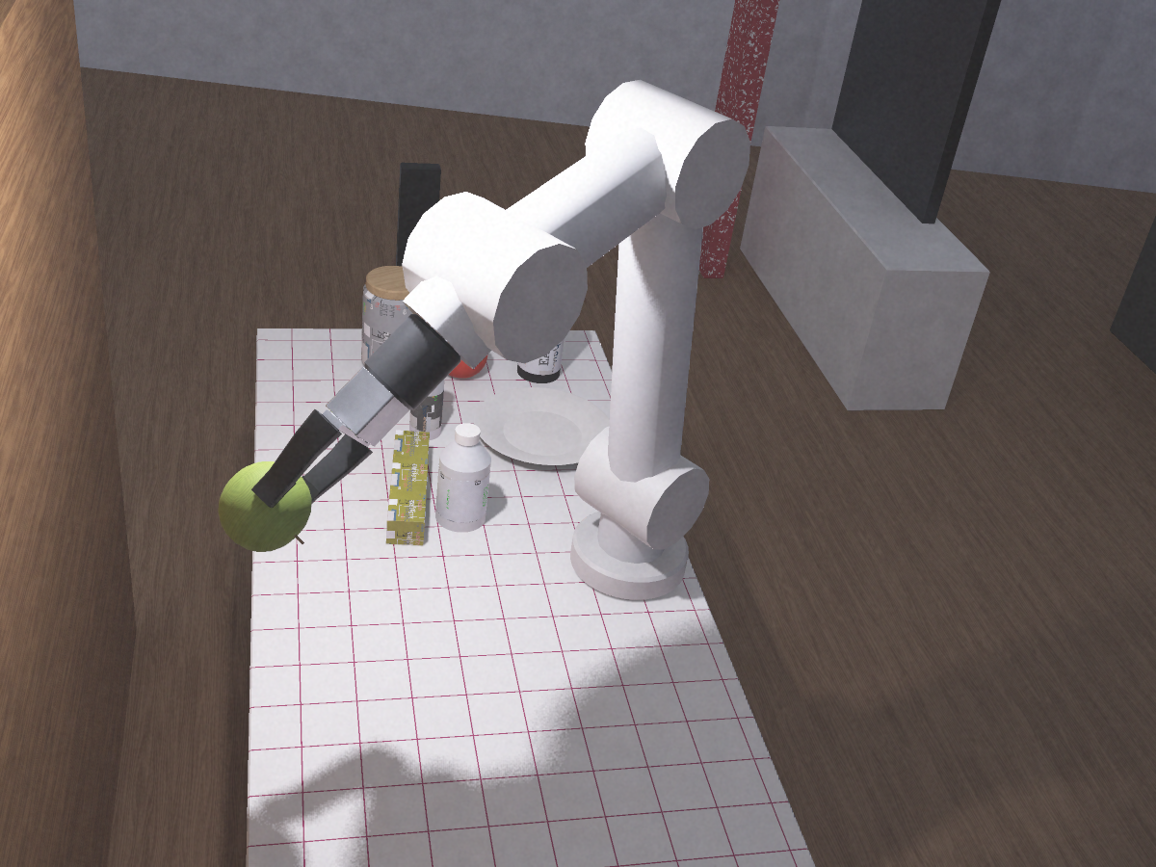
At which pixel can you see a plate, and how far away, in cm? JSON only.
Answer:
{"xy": [539, 425], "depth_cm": 178.0}

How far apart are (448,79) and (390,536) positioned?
3275mm

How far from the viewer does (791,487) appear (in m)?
2.82

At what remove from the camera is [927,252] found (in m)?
3.01

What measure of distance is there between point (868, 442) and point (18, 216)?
2.17 meters

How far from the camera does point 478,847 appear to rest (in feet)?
3.88

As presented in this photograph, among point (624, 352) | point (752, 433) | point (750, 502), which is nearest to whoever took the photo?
point (624, 352)

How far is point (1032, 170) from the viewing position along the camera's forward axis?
15.287 ft

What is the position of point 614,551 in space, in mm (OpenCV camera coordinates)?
(43, 140, 1501)

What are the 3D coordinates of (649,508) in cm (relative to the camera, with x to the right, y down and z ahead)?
(8.0, 8.4, 141.6)

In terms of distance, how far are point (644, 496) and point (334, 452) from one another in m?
0.42

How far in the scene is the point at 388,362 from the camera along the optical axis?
1.05 meters

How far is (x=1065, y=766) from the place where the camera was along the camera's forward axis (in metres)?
2.21

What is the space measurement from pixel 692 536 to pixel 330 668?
4.521 feet

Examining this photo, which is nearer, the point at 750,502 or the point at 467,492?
the point at 467,492

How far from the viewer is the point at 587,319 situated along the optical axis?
3363mm

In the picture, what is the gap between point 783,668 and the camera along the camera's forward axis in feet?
7.66

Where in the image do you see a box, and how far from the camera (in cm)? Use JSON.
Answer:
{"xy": [407, 488], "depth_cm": 156.6}

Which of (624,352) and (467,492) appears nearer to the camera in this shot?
(624,352)
